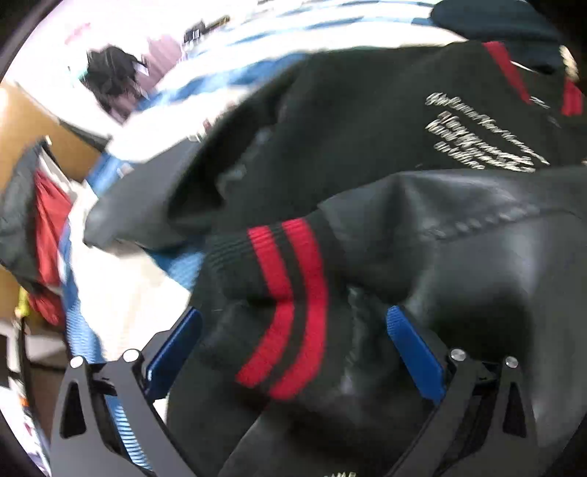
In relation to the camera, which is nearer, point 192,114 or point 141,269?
point 141,269

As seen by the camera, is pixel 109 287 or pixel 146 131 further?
pixel 146 131

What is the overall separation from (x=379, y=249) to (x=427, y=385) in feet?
0.239

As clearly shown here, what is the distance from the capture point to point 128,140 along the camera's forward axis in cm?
52.5

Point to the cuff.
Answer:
[290, 304]

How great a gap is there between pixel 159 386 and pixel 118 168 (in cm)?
63.7

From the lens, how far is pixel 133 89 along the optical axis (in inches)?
61.10

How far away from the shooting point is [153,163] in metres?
0.316

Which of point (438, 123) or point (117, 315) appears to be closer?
point (438, 123)

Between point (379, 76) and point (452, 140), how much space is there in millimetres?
98

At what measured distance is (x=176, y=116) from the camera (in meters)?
0.417

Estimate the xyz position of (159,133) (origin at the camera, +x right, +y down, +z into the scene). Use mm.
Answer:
(-321, -267, 419)

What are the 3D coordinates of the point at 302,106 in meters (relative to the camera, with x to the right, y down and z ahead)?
(0.008, -0.117, 0.165)

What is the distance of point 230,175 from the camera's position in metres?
0.188

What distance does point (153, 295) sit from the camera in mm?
227

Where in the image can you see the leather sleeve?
[477,263]

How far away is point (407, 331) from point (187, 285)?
19.8cm

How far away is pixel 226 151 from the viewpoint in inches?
7.05

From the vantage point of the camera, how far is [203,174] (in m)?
0.178
